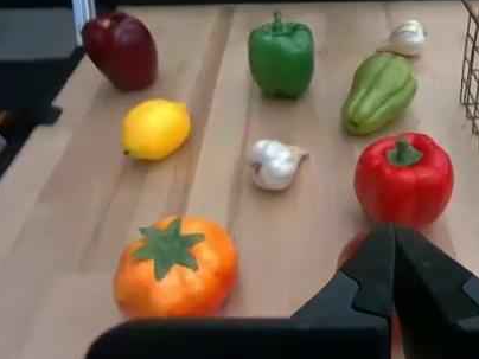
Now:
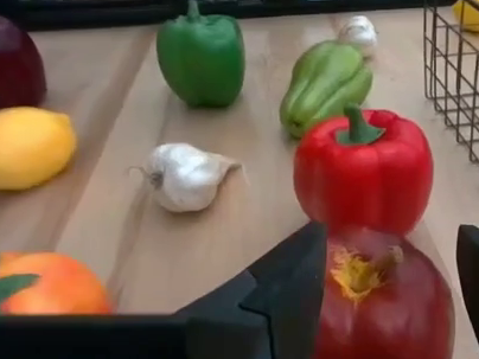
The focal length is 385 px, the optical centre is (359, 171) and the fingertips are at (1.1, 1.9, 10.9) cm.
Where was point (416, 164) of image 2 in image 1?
[441, 183]
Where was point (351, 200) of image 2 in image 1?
[394, 204]
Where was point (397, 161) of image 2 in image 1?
[428, 182]
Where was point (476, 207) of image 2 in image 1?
out of view
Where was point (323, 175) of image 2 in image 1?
[376, 185]
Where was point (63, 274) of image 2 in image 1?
[214, 234]
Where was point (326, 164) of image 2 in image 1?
[379, 178]
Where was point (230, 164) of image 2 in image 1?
[303, 153]
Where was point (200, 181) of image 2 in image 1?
[286, 171]
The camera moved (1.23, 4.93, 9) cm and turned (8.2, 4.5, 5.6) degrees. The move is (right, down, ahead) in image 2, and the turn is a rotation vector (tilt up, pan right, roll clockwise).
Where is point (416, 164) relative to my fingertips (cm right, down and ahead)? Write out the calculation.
Same point in image 1: (441, 183)
Lens distortion: small
Without the rotation = (441, 183) rotated by (-8.2, -4.5, -5.6) degrees = (414, 232)
Shift in y = 232 - 164 = 68 px
Pixels from centre = 232 - 171 = 61 px
Depth = (focal length * move down - pixels from centre * move ahead) / shift = (385 * 4.93 - 61 * 9) / 68 = (1898.05 - 549) / 68 = 1349.05 / 68 = 19.8 cm
Right of the camera = (x - centre x) * depth / focal length = (416 - 359) * 19.8 / 385 = 2.9 cm
Down from the camera = (y - centre y) * depth / focal length = (164 - 171) * 19.8 / 385 = -0.4 cm
Offset = (right, down, depth) - fingertips = (2.9, -0.4, 19.8) - (1.1, 1.9, 10.9) = (1.8, -2.3, 8.9) cm
Would closing now pinch that exact spot? no
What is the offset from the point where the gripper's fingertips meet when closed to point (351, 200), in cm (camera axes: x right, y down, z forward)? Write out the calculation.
Same point in image 1: (394, 204)
Lens distortion: small
Without the rotation = (394, 204) rotated by (-8.2, -4.5, -5.6) degrees = (370, 258)
Shift in y = 258 - 200 = 58 px
Pixels from centre = 258 - 171 = 87 px
Depth = (focal length * move down - pixels from centre * move ahead) / shift = (385 * 4.93 - 87 * 9) / 58 = (1898.05 - 783) / 58 = 1115.05 / 58 = 19.2 cm
Right of the camera = (x - centre x) * depth / focal length = (351 - 359) * 19.2 / 385 = -0.4 cm
Down from the camera = (y - centre y) * depth / focal length = (200 - 171) * 19.2 / 385 = 1.4 cm
Offset = (right, down, depth) - fingertips = (-0.4, 1.4, 19.2) - (1.1, 1.9, 10.9) = (-1.5, -0.5, 8.3) cm
Would closing now pinch that exact spot? no
